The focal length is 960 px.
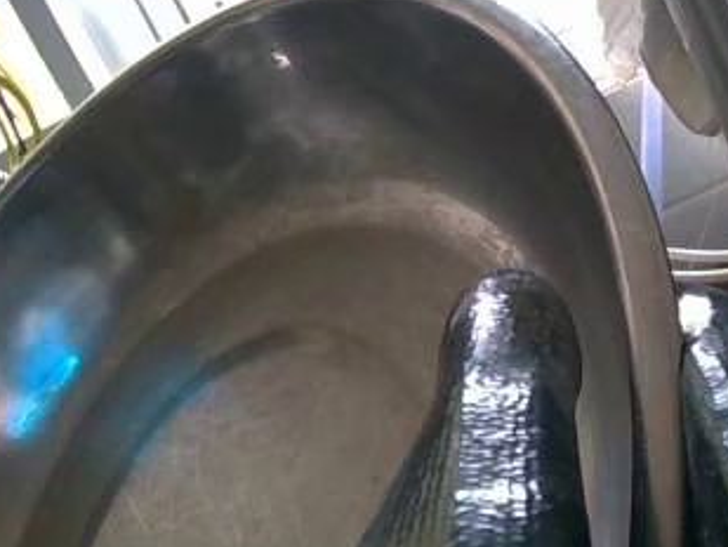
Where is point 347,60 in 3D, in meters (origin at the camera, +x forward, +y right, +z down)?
(0.165, -0.003, -0.037)

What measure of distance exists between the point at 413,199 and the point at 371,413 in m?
0.039

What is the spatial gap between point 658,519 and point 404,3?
0.311 feet

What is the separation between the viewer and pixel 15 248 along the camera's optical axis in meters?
0.211

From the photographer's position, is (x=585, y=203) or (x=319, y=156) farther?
(x=319, y=156)

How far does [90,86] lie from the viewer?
627mm

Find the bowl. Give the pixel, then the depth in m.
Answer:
[194, 482], 0.194 m

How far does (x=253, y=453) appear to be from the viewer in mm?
184

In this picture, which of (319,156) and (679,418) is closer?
(679,418)

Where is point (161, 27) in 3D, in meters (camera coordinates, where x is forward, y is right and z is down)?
(0.667, -0.137, -0.170)

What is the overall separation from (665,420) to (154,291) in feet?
0.501

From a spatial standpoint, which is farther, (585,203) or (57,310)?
(57,310)

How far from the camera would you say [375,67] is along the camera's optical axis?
0.161m

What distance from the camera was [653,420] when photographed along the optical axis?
0.260ft

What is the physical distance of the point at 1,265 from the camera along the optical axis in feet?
0.695

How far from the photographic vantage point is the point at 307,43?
0.556 feet

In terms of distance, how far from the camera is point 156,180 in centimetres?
20.4

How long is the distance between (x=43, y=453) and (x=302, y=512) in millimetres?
76
